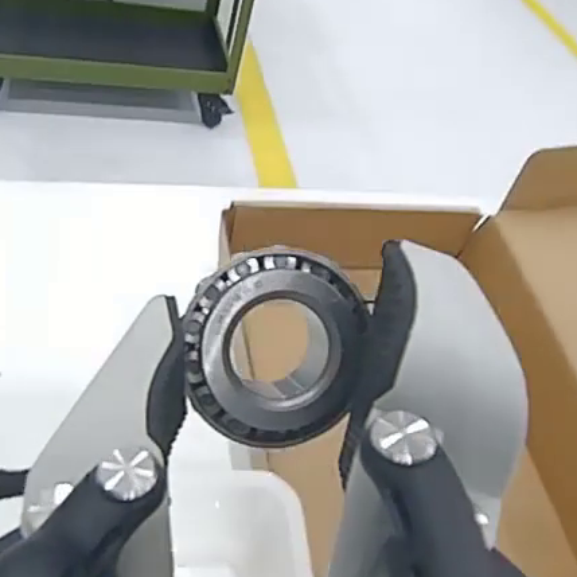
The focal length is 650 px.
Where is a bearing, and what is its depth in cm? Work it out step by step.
Location: (264, 412)
Edges: (255, 447), (289, 249)
Size in pixels = √((289 - 255)² + (447 - 249)²) = 201 px
Real size ≈ 3.8 cm
Depth = focal length · real size / size in pixels = 650 · 3.8 / 201 = 12.3 cm
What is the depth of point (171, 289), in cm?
50.2
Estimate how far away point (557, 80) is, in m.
2.231
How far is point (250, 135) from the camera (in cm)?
167.5
